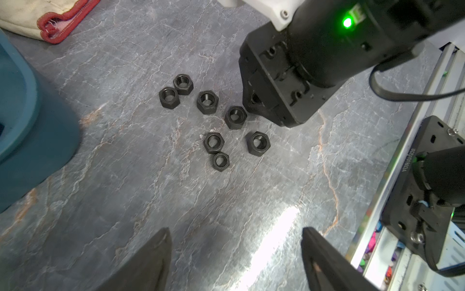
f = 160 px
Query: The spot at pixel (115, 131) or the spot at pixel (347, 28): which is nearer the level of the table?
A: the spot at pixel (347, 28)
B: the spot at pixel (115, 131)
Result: B
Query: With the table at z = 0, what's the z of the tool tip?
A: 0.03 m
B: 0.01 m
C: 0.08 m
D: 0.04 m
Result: C
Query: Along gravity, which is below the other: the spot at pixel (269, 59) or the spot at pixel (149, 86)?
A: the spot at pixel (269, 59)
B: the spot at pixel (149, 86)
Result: B
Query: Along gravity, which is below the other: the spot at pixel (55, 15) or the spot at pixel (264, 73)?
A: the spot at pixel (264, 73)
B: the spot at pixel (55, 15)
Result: B
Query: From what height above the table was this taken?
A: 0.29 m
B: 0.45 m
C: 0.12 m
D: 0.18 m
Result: D
